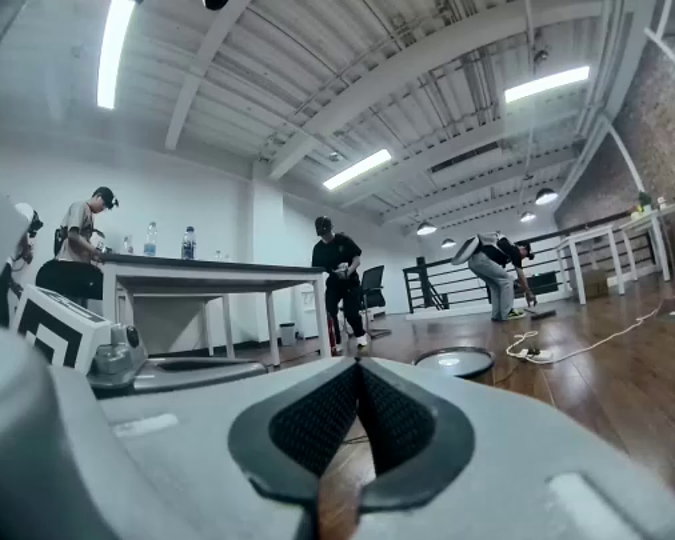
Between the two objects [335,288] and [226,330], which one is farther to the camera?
[335,288]

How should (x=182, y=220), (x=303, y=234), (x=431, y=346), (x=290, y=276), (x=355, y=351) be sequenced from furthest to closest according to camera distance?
(x=303, y=234), (x=182, y=220), (x=355, y=351), (x=431, y=346), (x=290, y=276)

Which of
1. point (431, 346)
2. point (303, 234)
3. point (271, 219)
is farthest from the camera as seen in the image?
point (303, 234)

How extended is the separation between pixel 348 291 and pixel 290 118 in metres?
2.480

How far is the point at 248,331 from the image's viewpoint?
2.763 m

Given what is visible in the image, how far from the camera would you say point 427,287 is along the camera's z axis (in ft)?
13.904

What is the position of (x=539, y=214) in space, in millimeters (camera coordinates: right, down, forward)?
(5965, -1603, 4107)

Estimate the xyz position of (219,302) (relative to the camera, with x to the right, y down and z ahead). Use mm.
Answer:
(-1598, 442, 2549)

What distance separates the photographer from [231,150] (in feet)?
9.153

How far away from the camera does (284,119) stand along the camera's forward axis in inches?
83.96

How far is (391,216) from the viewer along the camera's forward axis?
5.692 metres

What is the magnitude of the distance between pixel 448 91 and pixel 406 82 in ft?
3.046

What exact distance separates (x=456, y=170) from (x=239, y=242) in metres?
4.100

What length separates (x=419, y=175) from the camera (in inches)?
157.46

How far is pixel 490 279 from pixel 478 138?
8.157 feet

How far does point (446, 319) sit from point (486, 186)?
11.869ft

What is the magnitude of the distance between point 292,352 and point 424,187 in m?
4.643

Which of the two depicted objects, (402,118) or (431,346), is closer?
(431,346)

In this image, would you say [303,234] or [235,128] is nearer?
[235,128]

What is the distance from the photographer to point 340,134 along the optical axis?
2.746 metres

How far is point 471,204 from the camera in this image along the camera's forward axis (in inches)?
206.72

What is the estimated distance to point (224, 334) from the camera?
252.4cm

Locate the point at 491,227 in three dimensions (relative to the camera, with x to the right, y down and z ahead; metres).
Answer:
(4.893, -1.325, 5.227)
